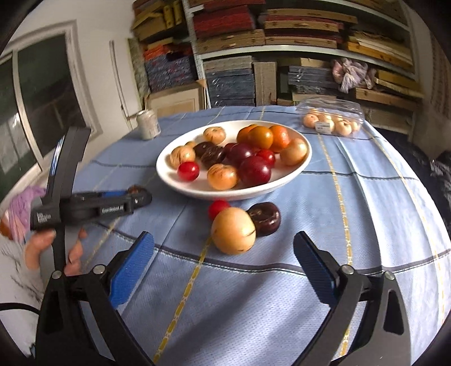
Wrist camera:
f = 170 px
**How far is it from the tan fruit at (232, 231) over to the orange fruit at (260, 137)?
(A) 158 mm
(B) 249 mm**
(A) 158 mm

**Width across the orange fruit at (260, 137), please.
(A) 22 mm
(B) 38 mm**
(B) 38 mm

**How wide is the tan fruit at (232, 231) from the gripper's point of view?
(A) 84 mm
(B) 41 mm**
(B) 41 mm

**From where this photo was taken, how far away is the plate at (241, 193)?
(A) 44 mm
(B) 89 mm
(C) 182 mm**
(C) 182 mm

